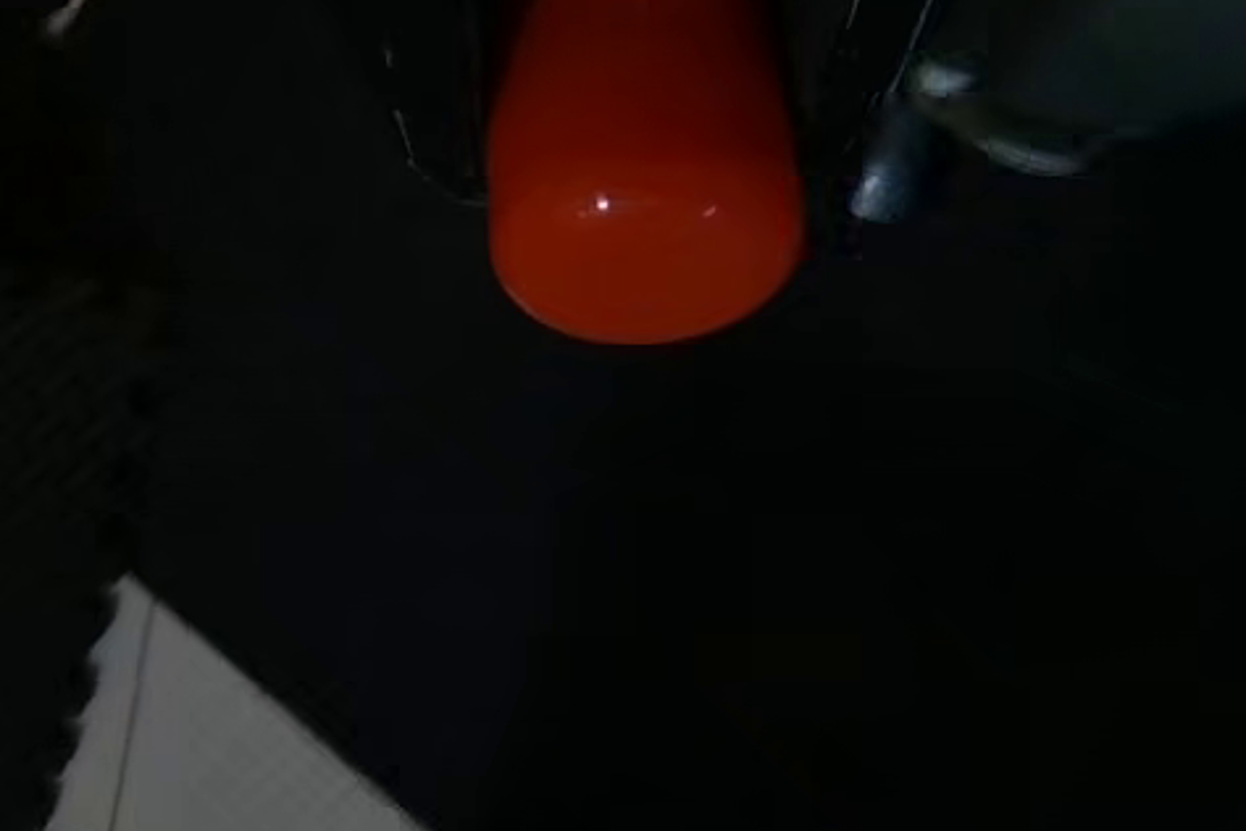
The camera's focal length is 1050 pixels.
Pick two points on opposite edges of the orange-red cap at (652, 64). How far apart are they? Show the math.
Real span ≈ 2.1 cm
Opposite edges: (506, 64), (774, 64)
Span in pixels = 774 - 506 = 268 px
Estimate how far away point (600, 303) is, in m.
0.082
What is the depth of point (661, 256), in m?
0.075
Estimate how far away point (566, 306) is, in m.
0.082
